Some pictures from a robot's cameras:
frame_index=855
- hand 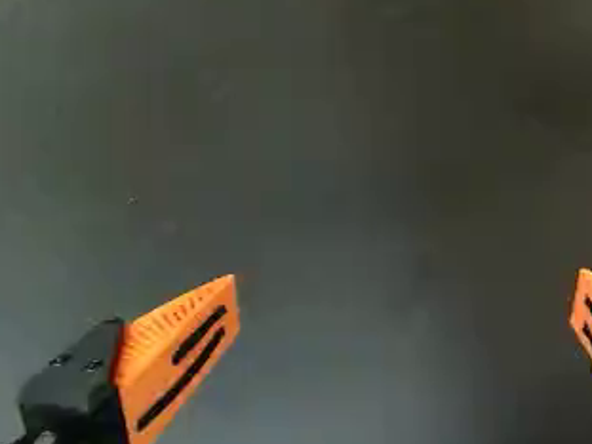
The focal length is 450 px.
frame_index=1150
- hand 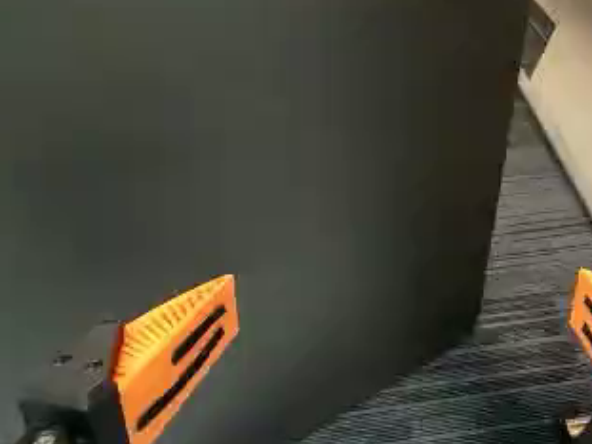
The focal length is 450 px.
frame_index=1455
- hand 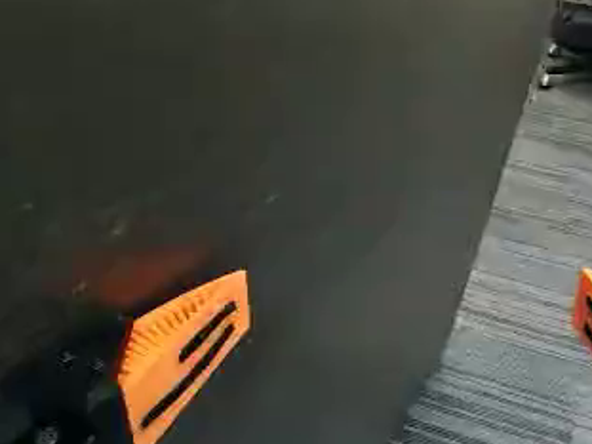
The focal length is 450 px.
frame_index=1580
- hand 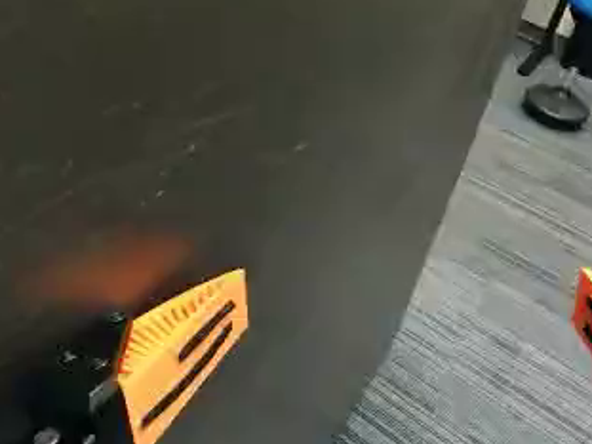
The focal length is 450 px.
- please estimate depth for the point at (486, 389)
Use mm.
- 1026 millimetres
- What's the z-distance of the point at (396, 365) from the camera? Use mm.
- 1067 millimetres
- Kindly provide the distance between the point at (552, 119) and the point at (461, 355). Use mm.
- 1306 millimetres
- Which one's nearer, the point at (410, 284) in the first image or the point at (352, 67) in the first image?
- the point at (352, 67) in the first image
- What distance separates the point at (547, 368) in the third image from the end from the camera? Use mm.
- 932 millimetres
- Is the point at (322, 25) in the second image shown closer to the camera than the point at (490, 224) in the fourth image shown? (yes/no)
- yes
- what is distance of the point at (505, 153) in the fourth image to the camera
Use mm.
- 1695 millimetres
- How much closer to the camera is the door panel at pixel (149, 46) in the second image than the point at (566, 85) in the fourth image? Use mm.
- 1504 millimetres
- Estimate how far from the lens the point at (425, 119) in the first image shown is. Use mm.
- 235 millimetres
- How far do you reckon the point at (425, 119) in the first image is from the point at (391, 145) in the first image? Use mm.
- 24 millimetres
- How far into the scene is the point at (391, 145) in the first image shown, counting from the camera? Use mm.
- 237 millimetres
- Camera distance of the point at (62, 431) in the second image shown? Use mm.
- 122 millimetres
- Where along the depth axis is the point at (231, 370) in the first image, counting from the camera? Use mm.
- 295 millimetres
